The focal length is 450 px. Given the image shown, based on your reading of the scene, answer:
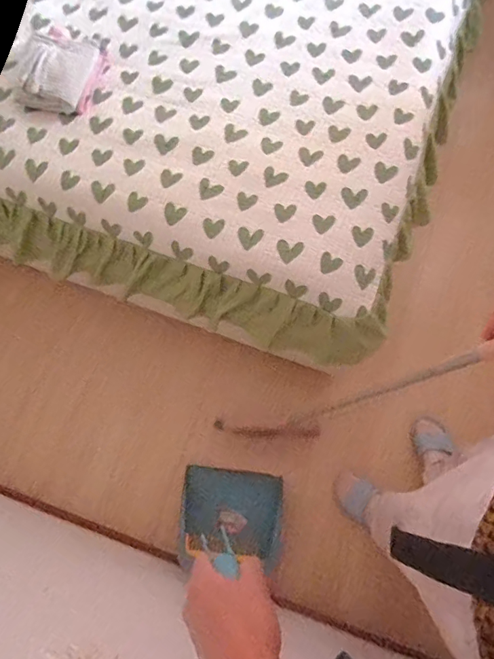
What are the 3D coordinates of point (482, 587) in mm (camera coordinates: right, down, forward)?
(175, 192, 336)

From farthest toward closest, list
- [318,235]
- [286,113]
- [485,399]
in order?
[485,399]
[286,113]
[318,235]

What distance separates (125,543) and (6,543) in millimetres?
340

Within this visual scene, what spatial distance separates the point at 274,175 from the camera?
0.96 meters

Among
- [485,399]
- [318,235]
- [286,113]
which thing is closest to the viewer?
[318,235]

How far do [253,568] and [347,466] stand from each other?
3.013 ft

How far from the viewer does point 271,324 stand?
1029 millimetres

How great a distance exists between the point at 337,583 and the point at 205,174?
3.418 feet

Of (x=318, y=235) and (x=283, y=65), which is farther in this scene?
(x=283, y=65)

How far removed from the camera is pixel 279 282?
0.93 meters

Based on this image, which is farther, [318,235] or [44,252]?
[44,252]

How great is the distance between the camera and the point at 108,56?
1.04m

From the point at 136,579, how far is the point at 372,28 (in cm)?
137.9

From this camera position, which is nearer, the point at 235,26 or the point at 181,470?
the point at 235,26

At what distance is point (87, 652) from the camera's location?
0.63 metres

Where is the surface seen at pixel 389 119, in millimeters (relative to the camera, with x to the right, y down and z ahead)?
(309, -457, 980)

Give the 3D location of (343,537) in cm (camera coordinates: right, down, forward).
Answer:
(25.6, 55.1, 119.3)

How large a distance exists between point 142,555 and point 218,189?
90.7 cm

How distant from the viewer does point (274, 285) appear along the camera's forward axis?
0.94 metres

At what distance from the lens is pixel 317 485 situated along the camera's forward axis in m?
1.24

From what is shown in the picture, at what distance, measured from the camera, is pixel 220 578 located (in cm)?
39.2

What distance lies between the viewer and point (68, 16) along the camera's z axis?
3.561ft

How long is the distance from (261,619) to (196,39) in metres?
1.16
